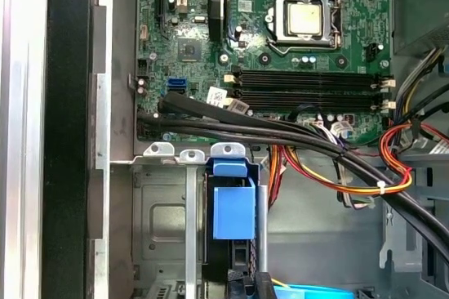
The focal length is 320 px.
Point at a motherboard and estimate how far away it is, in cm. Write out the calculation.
Pixel: (263, 37)
Opposite edges: (137, 49), (389, 49)
Apparent size = 389 - 137 = 252 px
Actual size: about 24.7 cm
Depth = focal length * actual size / apparent size = 320 * 24.7 / 252 = 31.4 cm
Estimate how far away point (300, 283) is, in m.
0.32
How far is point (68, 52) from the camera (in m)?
0.14
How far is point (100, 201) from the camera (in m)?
0.15
